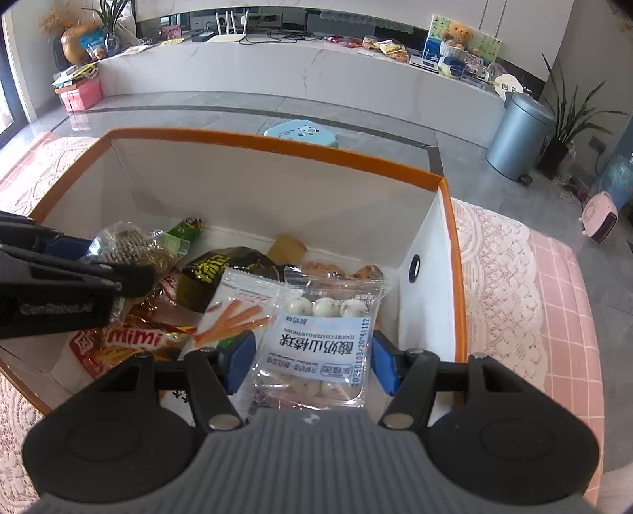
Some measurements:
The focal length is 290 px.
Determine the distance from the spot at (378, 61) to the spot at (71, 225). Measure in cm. around 137.5 centimetres
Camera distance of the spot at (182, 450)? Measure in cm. around 4.6 centimetres
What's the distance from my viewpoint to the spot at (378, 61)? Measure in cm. around 109.9 centimetres
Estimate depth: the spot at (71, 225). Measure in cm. around 18.9 centimetres
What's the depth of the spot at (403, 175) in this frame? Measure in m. around 0.189 metres
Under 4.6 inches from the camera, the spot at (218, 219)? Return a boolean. false
